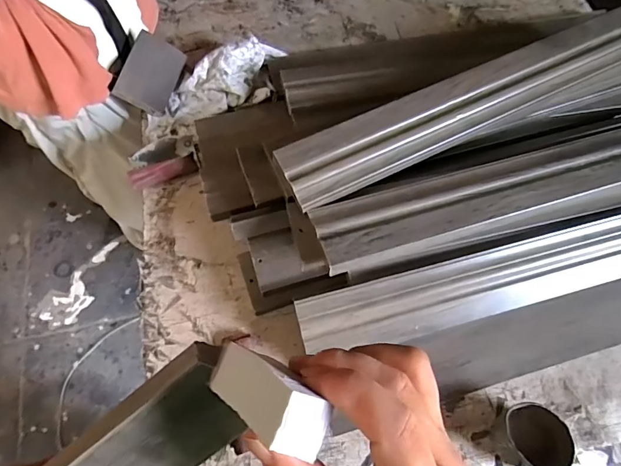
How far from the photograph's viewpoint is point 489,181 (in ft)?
1.524

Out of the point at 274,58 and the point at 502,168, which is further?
the point at 274,58

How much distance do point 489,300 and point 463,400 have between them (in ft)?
0.375

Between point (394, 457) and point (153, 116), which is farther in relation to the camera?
point (153, 116)

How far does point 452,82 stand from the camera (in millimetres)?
501

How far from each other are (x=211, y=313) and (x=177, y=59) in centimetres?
36.9

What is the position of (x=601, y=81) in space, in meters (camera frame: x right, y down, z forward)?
(0.371, -0.193, 0.531)

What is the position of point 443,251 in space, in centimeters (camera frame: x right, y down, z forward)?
(14.2, 2.0, 44.7)

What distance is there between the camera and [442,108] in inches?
19.24

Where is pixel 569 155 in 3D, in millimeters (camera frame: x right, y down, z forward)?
(306, -91, 491)

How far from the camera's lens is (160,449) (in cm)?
24.3

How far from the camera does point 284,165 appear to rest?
17.98 inches

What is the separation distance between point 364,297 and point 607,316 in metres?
0.283

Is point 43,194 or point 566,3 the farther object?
point 43,194

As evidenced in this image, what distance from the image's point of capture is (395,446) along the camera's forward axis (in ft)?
0.515

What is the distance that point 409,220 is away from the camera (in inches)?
17.08

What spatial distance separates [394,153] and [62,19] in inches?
16.74

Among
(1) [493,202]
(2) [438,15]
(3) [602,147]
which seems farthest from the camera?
(2) [438,15]

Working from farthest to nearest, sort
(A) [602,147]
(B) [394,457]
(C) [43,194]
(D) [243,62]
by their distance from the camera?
(C) [43,194], (D) [243,62], (A) [602,147], (B) [394,457]

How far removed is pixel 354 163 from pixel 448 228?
122 millimetres

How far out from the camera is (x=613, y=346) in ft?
1.560

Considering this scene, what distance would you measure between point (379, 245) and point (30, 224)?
134.2 cm

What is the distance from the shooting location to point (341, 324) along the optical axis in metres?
0.449
